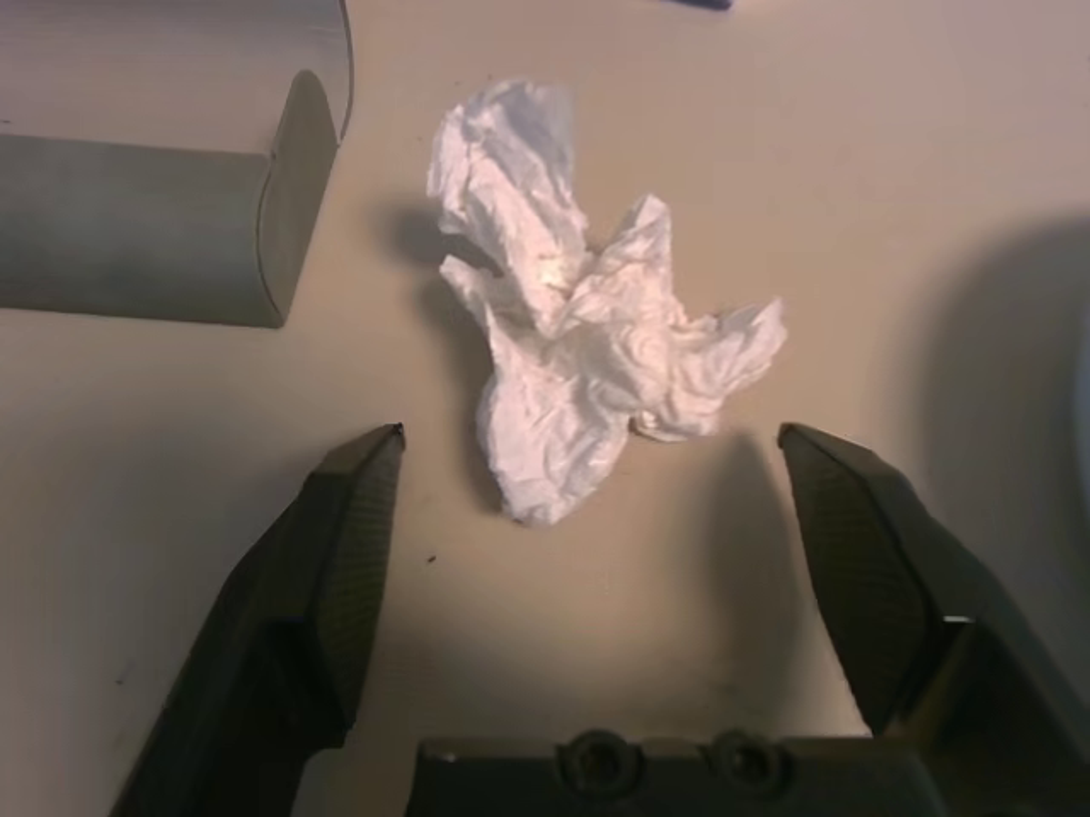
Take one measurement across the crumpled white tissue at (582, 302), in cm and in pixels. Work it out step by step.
Physical span ≈ 7.4 cm
Endpoints: (467, 100), (661, 440)
Span in the image = √((661 - 467)² + (440 - 100)²) = 391 px
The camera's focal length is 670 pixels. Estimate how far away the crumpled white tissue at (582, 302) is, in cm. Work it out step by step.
Distance = focal length · physical span / span in the image = 670 · 7.4 / 391 = 12.7 cm
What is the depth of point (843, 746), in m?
0.06
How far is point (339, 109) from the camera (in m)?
0.18
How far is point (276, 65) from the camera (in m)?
0.18
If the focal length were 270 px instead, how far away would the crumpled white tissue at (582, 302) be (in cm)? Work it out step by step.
Distance = focal length · physical span / span in the image = 270 · 7.4 / 391 = 5.1 cm
